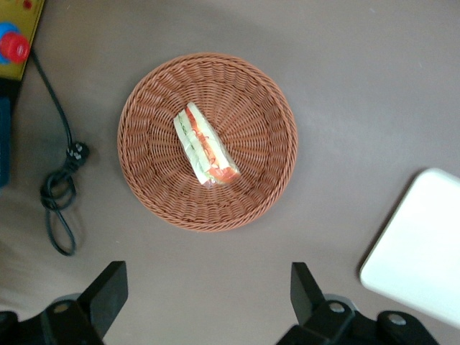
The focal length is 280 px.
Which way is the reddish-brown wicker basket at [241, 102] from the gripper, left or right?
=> Right.
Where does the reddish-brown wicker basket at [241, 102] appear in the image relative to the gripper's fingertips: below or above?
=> Above.
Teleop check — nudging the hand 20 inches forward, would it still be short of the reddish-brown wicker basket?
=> No.
